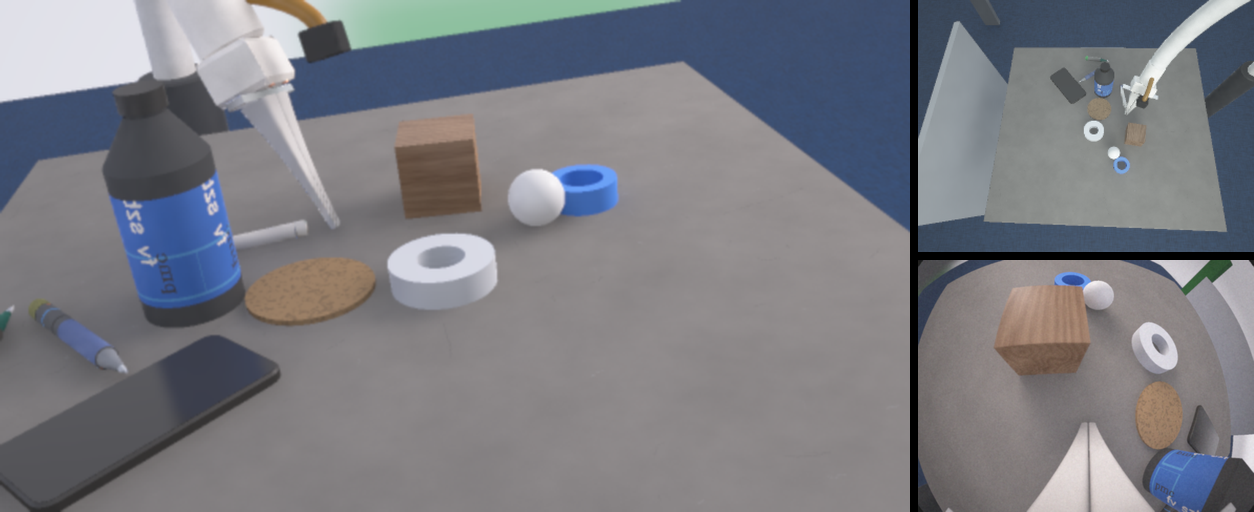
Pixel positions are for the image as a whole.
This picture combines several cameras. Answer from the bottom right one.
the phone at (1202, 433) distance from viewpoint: 0.145 m.
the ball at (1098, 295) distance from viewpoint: 0.118 m.
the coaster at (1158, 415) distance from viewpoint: 0.134 m.
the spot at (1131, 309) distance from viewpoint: 0.169 m.
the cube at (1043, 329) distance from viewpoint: 0.067 m.
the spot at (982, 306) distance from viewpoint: 0.117 m.
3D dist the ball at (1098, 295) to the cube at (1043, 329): 0.094 m.
